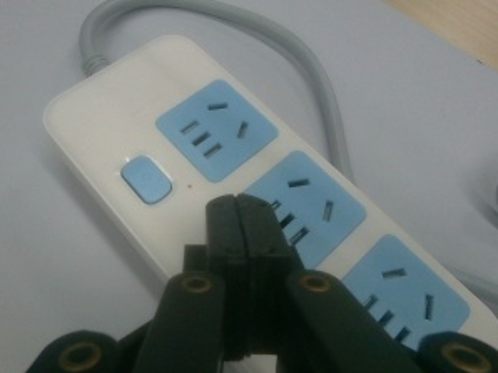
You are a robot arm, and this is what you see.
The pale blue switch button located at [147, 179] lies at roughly 12.5 cm from the camera.
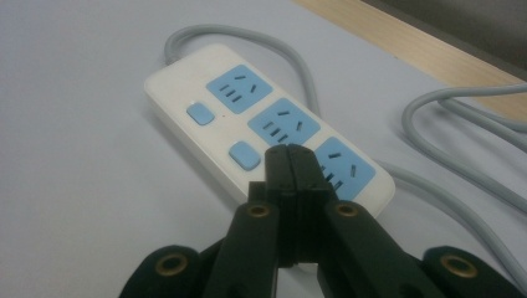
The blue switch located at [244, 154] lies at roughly 15.6 cm from the camera.
